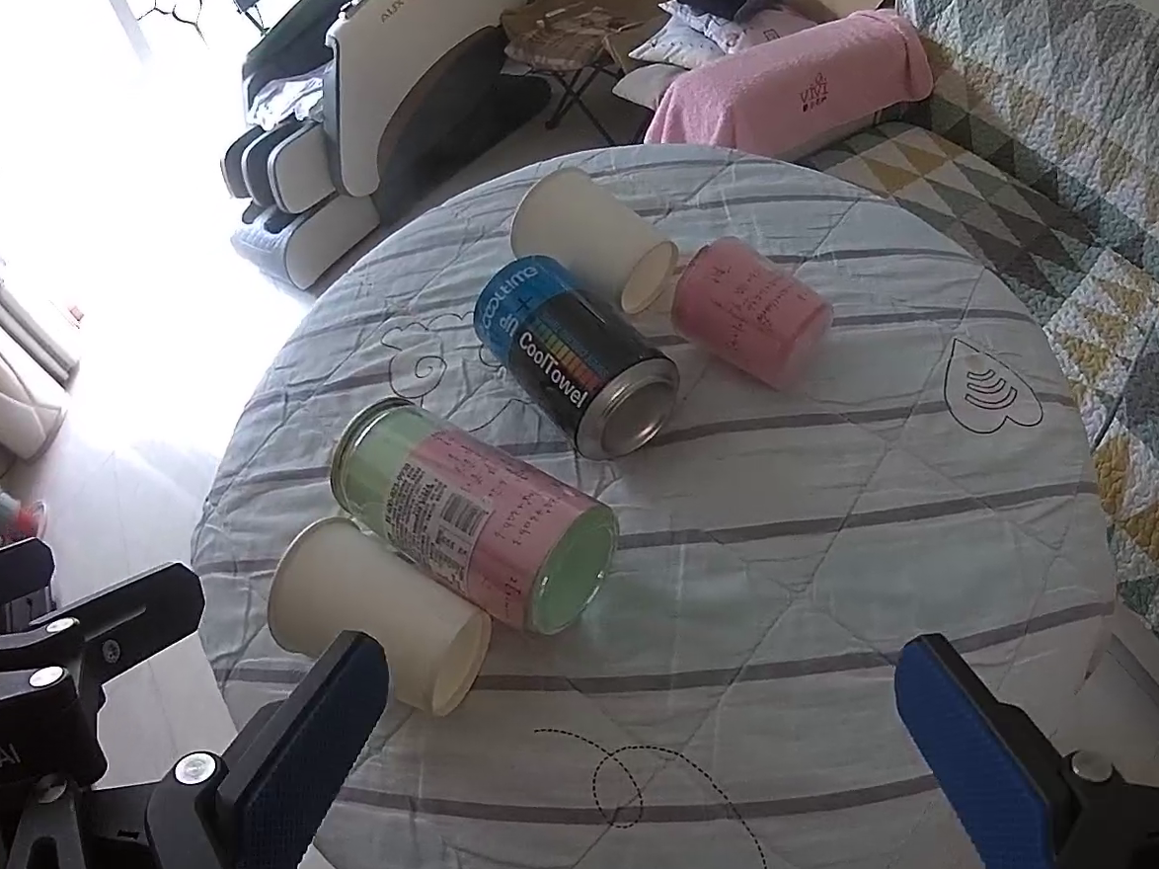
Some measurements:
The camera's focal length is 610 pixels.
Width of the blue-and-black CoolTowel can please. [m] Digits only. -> 0.060
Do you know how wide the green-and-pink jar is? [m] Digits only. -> 0.065
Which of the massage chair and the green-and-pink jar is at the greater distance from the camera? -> massage chair
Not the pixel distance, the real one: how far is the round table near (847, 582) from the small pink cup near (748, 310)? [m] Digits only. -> 0.140
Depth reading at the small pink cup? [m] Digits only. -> 0.293
